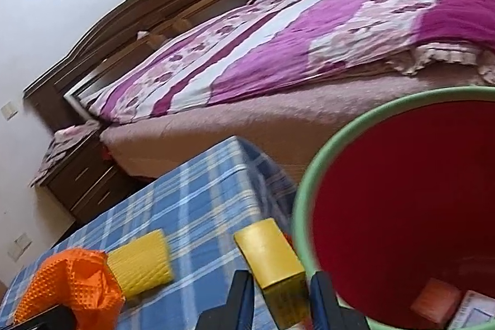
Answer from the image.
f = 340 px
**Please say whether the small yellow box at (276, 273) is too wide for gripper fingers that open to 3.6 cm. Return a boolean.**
false

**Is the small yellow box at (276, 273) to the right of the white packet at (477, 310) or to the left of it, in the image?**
left

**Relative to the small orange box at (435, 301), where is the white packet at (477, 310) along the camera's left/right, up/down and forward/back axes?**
5 cm right / 1 cm down / 2 cm back

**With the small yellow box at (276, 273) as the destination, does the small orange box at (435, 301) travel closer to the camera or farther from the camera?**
closer

